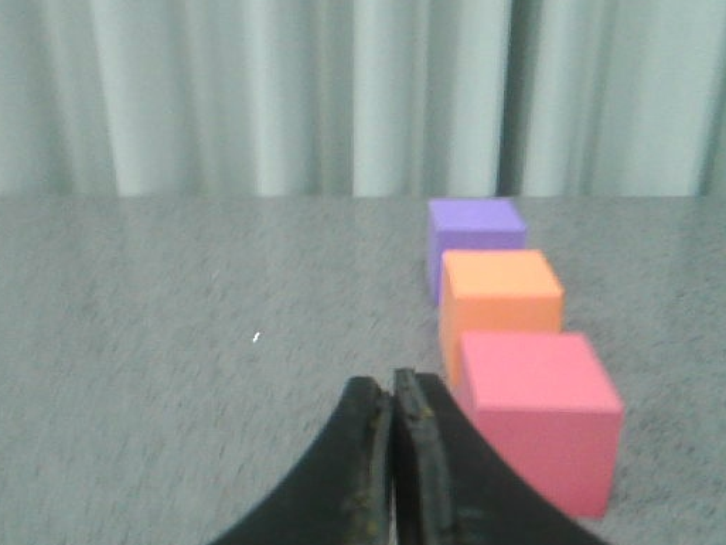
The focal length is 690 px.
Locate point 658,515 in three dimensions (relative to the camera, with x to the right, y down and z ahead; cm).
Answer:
(13.2, 10.9, 31.0)

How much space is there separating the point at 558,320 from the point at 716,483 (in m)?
0.11

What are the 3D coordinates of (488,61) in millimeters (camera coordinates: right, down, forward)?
(120, -201, 657)

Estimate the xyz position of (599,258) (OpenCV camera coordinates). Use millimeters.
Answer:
(194, -12, 563)

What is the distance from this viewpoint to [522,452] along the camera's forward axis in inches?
11.54

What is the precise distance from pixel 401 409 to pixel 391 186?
24.07 inches

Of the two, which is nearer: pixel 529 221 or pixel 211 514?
pixel 211 514

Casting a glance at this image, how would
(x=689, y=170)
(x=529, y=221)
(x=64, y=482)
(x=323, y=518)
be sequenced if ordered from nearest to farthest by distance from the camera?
(x=323, y=518), (x=64, y=482), (x=529, y=221), (x=689, y=170)

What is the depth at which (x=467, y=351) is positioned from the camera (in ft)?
1.05

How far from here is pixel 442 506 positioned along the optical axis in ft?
0.26

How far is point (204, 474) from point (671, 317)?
32.7cm

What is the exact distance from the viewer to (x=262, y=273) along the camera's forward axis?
535mm

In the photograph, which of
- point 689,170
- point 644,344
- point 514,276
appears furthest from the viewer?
point 689,170

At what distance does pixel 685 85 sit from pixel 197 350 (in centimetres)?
54.6

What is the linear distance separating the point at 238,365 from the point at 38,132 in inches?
16.46

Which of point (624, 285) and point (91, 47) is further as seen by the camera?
point (91, 47)

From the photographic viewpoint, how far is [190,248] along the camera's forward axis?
0.58 meters

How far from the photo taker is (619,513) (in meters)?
0.31

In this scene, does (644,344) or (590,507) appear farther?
(644,344)

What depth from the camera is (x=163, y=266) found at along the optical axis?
1.788 ft

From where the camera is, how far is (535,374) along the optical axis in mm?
303

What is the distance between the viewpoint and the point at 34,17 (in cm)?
65.7

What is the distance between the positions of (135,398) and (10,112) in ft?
1.37
